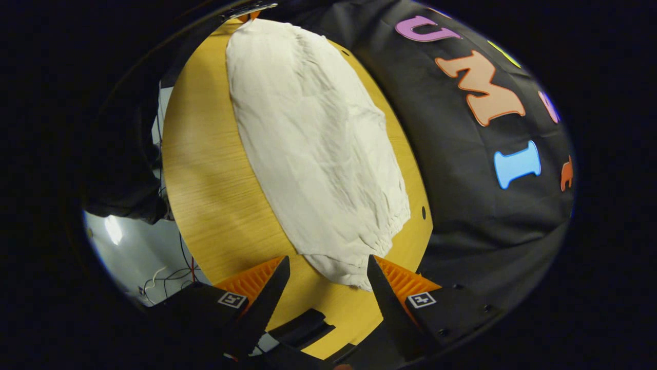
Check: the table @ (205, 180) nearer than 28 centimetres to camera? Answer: yep
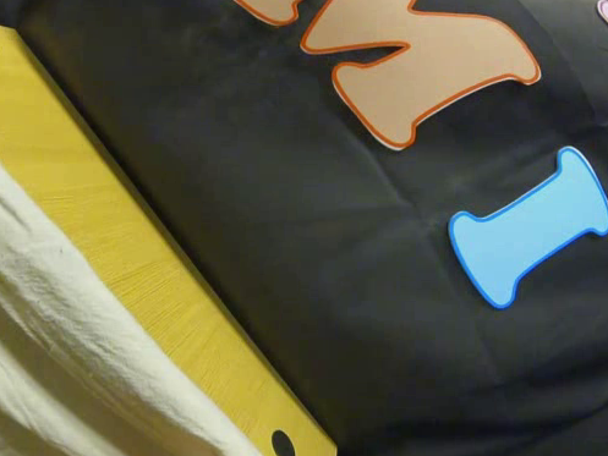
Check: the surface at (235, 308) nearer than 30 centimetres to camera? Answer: nope
